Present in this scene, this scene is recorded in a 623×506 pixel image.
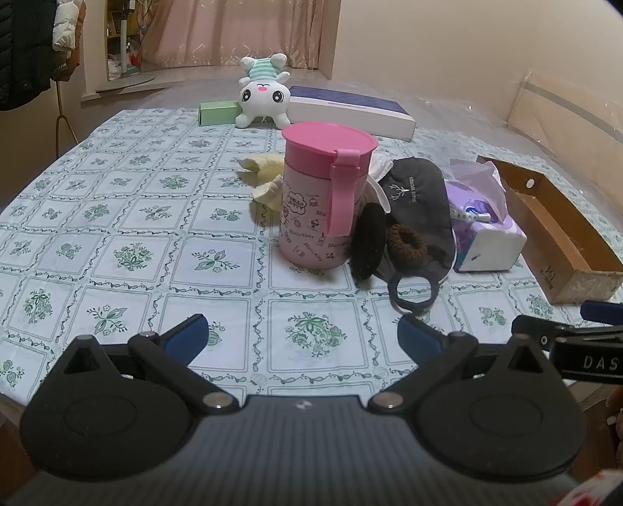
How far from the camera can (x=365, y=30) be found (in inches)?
46.31

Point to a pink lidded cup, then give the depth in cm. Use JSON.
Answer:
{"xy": [323, 195], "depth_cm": 26.0}

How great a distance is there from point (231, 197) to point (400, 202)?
9.13 inches

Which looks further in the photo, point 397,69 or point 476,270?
point 397,69

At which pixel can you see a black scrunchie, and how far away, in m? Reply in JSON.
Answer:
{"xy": [366, 245], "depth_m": 0.286}

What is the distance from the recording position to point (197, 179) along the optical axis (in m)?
0.436

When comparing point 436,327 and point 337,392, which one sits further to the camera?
point 436,327

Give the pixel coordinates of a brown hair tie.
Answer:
[406, 242]

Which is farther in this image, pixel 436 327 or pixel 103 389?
pixel 436 327

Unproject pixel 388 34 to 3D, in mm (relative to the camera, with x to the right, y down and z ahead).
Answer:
(449, -1117, 1188)

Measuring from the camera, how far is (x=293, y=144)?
0.244 m

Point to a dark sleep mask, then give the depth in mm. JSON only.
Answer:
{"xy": [419, 210], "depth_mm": 333}

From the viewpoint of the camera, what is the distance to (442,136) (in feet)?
2.545

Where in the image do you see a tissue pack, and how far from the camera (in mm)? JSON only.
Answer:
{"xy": [485, 230], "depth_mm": 286}

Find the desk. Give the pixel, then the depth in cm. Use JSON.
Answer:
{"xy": [129, 218], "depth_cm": 34.4}

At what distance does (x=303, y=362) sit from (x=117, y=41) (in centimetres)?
213.7

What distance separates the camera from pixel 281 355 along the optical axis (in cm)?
23.1

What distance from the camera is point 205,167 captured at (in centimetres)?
47.0

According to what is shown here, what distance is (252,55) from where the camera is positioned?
1.842 metres

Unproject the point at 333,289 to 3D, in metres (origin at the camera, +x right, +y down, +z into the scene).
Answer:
(0.030, 0.044, 0.295)

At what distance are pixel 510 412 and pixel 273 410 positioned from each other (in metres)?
0.053

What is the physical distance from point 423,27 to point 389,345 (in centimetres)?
166.8

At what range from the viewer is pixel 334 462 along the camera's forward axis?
41 millimetres
